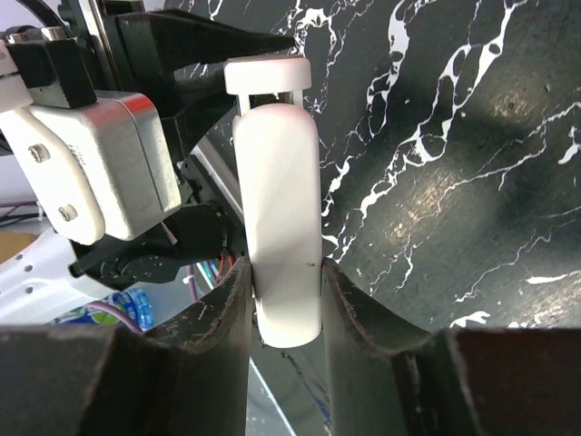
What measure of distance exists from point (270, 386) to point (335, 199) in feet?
0.733

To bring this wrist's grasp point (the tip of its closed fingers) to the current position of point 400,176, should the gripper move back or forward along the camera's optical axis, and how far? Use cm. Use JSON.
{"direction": "forward", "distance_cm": 10.2}

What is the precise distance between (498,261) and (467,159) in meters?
0.065

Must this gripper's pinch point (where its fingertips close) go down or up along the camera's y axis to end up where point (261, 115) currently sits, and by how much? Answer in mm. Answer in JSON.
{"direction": "up", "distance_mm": 53}

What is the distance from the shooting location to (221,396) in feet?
0.201

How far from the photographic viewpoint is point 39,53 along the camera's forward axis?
90 millimetres

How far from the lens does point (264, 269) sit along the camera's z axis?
5.35 inches

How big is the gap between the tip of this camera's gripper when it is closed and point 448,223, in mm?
133

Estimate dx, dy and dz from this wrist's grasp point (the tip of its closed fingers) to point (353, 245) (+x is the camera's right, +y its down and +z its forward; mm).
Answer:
(50, 0, 139)

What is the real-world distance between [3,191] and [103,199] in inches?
24.92

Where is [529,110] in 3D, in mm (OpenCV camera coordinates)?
(129, -61, 192)

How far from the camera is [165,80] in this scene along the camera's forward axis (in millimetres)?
158

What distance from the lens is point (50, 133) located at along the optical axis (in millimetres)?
97

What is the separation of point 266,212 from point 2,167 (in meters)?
0.604

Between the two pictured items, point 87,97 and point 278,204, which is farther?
point 278,204

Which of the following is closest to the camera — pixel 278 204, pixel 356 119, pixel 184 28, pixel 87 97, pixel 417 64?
pixel 87 97

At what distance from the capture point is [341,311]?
0.091 m

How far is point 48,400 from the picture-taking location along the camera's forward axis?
1.16 inches

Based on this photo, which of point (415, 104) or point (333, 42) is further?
point (333, 42)

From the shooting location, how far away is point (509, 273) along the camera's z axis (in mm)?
210

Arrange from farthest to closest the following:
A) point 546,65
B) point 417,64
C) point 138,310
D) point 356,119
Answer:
1. point 138,310
2. point 356,119
3. point 417,64
4. point 546,65

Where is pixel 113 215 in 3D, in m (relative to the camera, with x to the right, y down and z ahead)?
(-0.055, -0.002, 0.108)

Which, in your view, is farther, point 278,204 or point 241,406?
point 278,204

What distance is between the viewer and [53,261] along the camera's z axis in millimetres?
285

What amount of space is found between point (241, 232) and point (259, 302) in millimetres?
243

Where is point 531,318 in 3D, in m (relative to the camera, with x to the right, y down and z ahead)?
(0.138, 0.056, 0.205)

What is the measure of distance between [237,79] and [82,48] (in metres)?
0.072
